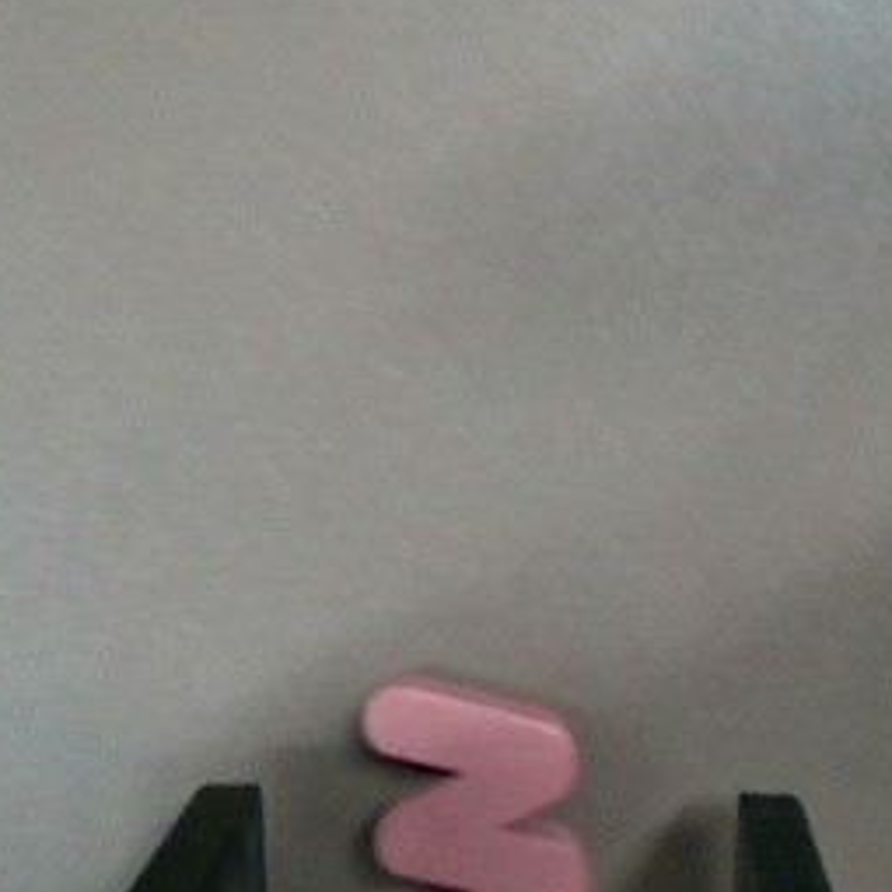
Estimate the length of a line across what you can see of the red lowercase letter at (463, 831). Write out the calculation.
Actual size ≈ 2.1 cm
Endpoints: (371, 840), (545, 824)
Apparent size = √((545 − 371)² + (840 − 824)²) = 175 px
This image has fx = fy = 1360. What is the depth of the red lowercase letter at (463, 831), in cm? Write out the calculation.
Depth = focal length × actual size / apparent size = 1360 × 2.1 / 175 = 16.3 cm
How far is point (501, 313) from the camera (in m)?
0.17
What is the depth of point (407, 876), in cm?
15.8
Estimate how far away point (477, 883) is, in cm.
15.9
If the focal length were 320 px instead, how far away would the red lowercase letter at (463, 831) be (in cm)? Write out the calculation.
Depth = focal length × actual size / apparent size = 320 × 2.1 / 175 = 3.8 cm
